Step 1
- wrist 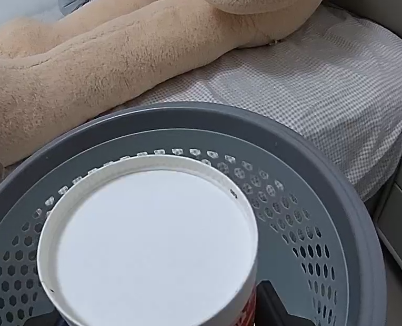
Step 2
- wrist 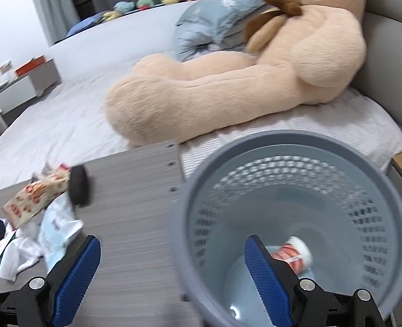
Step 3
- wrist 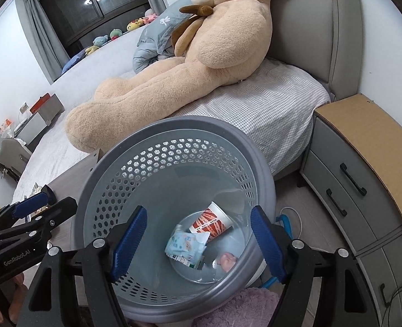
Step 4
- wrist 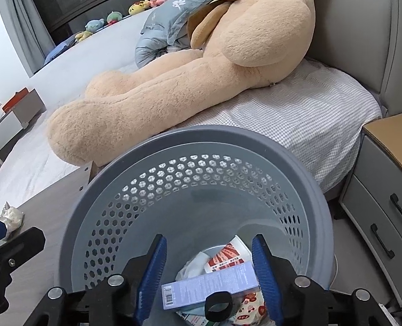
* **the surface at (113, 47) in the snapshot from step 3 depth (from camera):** 48.6 inches.
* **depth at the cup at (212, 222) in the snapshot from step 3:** 13.5 inches.
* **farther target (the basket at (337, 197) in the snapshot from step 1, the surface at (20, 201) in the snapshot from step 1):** The surface at (20, 201) in the snapshot from step 1.
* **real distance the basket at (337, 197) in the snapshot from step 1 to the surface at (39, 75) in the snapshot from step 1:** 17.0 inches.
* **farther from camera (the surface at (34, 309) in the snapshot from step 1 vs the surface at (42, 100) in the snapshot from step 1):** The surface at (42, 100) in the snapshot from step 1.
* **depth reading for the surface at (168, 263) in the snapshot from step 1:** 2.8 inches.
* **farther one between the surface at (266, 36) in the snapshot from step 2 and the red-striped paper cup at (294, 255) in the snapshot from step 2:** The surface at (266, 36) in the snapshot from step 2.
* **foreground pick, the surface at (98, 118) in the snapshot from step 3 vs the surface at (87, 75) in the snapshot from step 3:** The surface at (98, 118) in the snapshot from step 3.
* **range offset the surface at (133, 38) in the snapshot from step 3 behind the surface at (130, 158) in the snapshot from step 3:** 38.1 inches.
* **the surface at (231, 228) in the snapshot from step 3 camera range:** 14.7 inches.
